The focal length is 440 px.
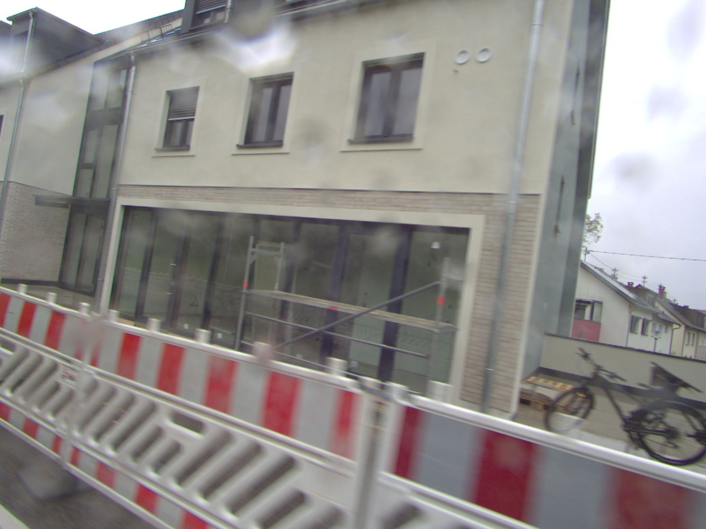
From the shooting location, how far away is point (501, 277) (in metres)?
5.75

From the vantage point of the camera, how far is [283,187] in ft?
25.5

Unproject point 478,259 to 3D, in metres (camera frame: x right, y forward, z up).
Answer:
(1.70, 5.98, 0.06)

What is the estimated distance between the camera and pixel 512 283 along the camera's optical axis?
18.9 feet

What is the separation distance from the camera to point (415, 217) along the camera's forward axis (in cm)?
645

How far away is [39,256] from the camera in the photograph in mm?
13584

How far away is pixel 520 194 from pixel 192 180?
6438 mm

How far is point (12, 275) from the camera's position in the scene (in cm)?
1297

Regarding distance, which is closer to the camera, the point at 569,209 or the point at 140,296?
the point at 140,296

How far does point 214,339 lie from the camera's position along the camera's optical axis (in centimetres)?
849

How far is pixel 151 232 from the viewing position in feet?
31.5

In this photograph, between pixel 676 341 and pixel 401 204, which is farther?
pixel 676 341

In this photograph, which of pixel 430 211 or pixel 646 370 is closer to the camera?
pixel 430 211

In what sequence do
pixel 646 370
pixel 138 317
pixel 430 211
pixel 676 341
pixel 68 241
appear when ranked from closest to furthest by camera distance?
pixel 430 211
pixel 138 317
pixel 646 370
pixel 68 241
pixel 676 341

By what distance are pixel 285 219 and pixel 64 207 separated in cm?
1047

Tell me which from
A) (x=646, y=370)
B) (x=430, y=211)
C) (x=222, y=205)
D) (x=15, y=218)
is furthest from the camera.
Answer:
(x=15, y=218)

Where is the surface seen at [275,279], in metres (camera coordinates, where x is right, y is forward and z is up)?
(-1.43, 7.92, -0.27)

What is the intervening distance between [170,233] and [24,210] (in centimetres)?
569

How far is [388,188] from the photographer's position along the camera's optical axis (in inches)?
266

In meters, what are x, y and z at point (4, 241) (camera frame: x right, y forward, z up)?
(-10.50, 12.72, 0.67)

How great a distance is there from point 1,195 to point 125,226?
631cm

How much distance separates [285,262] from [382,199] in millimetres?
2250

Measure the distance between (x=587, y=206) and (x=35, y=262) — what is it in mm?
18670
